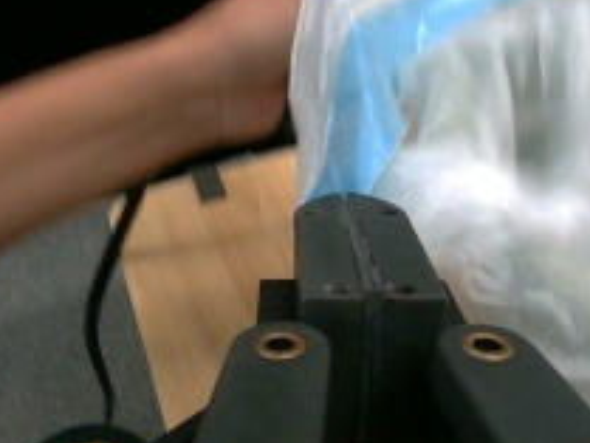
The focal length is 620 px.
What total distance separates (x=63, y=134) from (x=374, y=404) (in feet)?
0.707

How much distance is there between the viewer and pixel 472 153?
144mm

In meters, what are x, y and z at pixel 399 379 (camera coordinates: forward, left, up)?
(0.081, -0.014, -0.021)

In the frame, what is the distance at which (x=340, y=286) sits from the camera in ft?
0.272

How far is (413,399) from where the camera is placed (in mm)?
81

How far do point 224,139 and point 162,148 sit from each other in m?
0.029

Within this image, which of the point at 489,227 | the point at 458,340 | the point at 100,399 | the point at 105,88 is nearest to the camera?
the point at 458,340

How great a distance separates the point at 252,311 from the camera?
365mm

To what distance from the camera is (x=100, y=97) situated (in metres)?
0.255

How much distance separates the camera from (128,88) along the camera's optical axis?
0.254m

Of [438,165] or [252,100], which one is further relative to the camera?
[252,100]

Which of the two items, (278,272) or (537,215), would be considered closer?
(537,215)

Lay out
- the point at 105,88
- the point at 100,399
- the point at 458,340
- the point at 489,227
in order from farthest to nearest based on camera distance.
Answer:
1. the point at 100,399
2. the point at 105,88
3. the point at 489,227
4. the point at 458,340

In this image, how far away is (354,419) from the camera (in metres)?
0.082

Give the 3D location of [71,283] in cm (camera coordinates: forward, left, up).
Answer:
(138.5, 50.3, -14.0)

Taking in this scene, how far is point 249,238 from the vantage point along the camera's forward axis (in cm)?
42.4

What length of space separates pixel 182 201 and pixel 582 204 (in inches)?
14.37

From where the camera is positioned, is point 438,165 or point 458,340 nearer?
point 458,340

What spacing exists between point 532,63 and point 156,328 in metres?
0.274

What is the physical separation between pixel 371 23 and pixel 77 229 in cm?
150.2

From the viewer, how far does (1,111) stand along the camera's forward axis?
257mm

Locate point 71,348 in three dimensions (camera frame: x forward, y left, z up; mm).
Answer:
(1233, 448, -255)
